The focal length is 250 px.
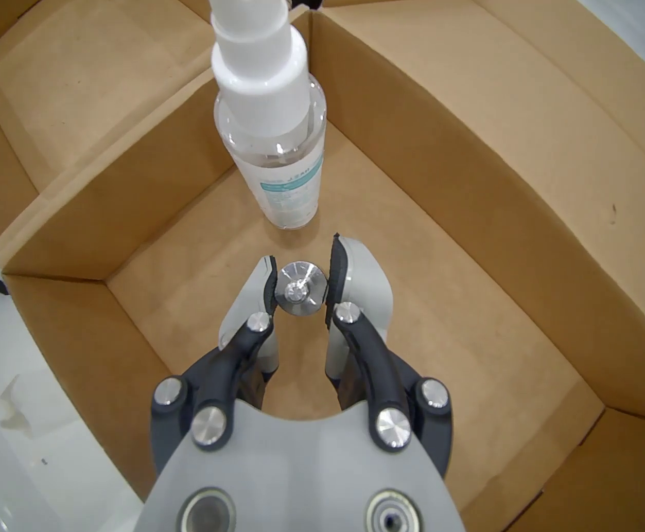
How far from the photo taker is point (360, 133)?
0.168 meters

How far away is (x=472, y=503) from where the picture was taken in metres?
0.156

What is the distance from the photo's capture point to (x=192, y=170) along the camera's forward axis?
151mm

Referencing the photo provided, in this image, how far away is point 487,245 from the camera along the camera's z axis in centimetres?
15.3

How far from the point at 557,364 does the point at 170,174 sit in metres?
0.287

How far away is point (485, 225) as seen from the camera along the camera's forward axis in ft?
0.473

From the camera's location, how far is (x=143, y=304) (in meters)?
0.165

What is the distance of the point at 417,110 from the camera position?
0.406ft

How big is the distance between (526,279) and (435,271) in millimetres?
52

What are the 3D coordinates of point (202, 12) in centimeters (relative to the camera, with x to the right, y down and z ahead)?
(-10.3, -21.8, 18.3)

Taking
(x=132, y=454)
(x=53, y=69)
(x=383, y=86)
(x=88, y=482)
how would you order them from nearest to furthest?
(x=132, y=454) < (x=383, y=86) < (x=88, y=482) < (x=53, y=69)

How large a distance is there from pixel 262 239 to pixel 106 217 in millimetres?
91

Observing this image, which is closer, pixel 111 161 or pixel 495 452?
pixel 111 161

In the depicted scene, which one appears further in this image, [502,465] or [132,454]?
[502,465]

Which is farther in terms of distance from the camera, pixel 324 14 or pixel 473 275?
pixel 473 275

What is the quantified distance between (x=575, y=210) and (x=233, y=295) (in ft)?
0.652

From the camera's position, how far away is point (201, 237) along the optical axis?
17.2cm

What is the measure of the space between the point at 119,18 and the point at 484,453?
0.469 meters

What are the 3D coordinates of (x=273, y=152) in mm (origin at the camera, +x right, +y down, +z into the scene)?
(-18, -40, 83)

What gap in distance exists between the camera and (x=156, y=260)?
0.169 m

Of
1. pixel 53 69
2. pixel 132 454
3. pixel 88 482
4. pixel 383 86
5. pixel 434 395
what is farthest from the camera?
pixel 53 69

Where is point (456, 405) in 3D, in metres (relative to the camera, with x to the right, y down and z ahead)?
(0.088, 0.092, 0.163)

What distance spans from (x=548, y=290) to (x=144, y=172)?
24.1 centimetres
